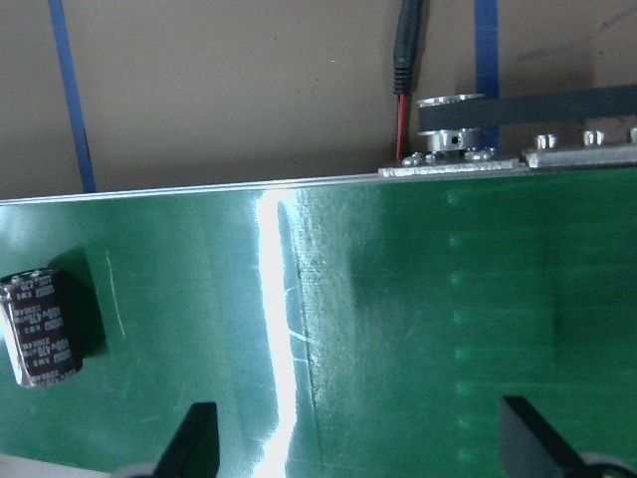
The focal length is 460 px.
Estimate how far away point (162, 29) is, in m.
0.258
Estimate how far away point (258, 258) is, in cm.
19.6
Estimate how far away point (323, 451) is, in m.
0.207
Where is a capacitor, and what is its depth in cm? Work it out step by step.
Location: (41, 339)
Endpoints: (26, 272), (51, 384)
Apparent size = sqrt((51 - 26)**2 + (384 - 272)**2) = 115 px
True size ~ 5.6 cm
Distance = focal length * true size / apparent size = 460 * 5.6 / 115 = 22.4 cm
